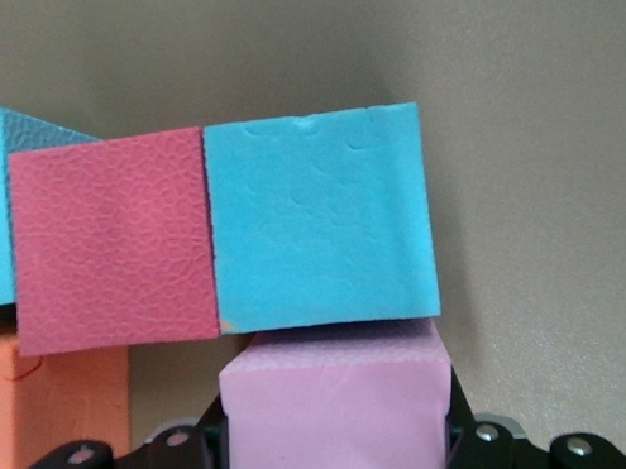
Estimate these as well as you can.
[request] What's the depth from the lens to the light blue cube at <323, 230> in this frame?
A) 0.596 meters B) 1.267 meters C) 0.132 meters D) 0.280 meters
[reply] C
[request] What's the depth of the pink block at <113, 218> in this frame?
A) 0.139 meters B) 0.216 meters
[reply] A
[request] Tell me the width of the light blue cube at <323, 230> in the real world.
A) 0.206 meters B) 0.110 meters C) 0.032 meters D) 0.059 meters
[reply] D
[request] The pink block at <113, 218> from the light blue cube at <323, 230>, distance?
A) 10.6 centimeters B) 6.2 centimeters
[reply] B
